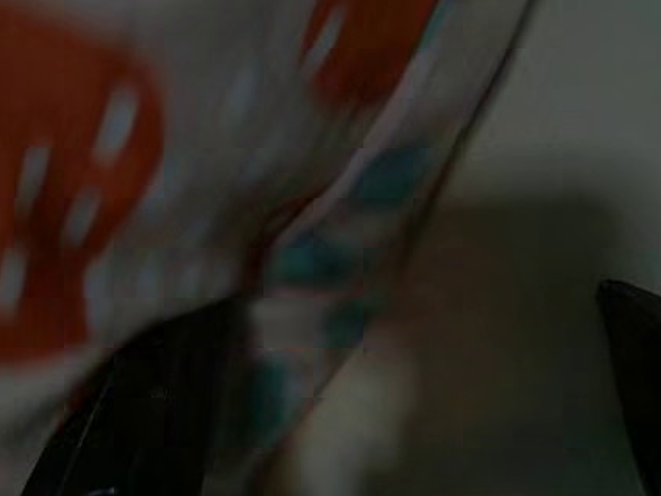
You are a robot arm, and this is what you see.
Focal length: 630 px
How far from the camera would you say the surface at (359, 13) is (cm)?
About 7.6 cm
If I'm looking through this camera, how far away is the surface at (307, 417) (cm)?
About 12.8 cm
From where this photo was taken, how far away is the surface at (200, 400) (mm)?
About 85 mm
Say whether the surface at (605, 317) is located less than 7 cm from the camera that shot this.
No
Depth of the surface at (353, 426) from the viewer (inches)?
About 5.0 in
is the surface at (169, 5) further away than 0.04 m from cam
Yes
